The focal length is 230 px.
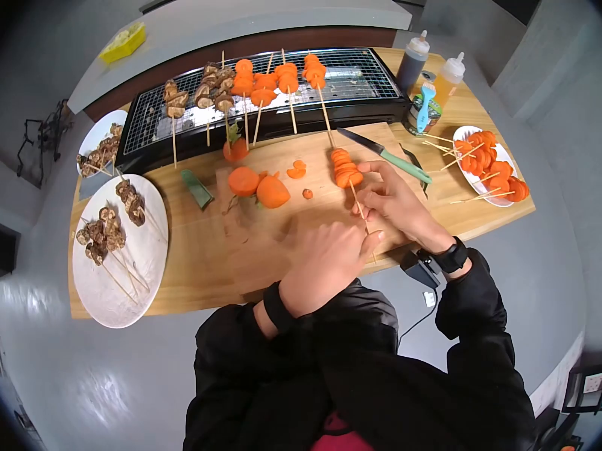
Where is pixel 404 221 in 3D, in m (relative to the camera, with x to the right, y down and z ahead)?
(0.127, -0.005, 0.265)

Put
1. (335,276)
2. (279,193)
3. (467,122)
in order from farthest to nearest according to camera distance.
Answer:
(467,122) → (279,193) → (335,276)

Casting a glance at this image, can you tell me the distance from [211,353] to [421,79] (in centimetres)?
77.3

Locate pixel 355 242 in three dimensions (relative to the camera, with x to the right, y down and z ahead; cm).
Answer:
(6.0, 1.9, 25.2)

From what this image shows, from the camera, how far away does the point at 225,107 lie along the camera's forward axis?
0.358m

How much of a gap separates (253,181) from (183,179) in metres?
0.166

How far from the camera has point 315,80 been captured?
0.357m

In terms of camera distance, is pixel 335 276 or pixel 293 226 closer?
pixel 335 276

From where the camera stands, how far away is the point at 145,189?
0.372 metres

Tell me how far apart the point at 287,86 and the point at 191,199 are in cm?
26.2

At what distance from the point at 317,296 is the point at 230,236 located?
0.581 feet

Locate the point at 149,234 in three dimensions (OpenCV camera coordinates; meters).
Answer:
(-0.273, 0.017, 0.350)

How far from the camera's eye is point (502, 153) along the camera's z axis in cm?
36.3

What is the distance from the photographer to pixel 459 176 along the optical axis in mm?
391

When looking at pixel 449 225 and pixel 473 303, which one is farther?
pixel 449 225

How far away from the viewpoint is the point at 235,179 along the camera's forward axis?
34.0 cm

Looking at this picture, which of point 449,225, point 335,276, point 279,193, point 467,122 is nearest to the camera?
point 335,276

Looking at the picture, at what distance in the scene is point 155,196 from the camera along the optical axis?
1.198ft

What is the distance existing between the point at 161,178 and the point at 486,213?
0.675 metres

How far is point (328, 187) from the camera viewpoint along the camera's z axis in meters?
0.366

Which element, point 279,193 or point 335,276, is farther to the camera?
point 279,193

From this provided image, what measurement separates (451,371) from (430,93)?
545 mm

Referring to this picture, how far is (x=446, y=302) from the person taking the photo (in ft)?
0.942
